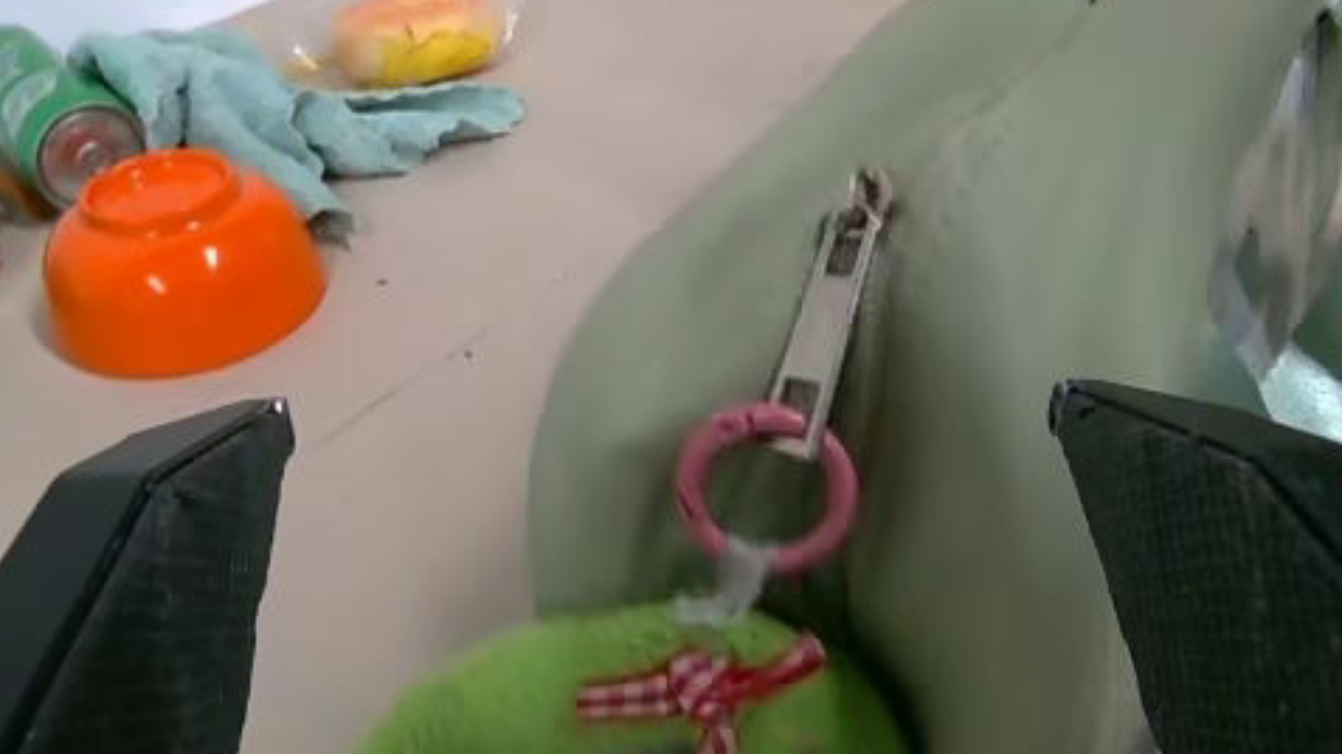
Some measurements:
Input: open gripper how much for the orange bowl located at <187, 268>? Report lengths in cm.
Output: About 9.8 cm
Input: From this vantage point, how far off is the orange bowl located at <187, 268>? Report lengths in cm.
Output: About 40.3 cm
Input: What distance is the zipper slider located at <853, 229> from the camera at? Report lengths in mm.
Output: About 138 mm
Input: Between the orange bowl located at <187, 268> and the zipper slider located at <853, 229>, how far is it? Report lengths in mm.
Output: About 319 mm
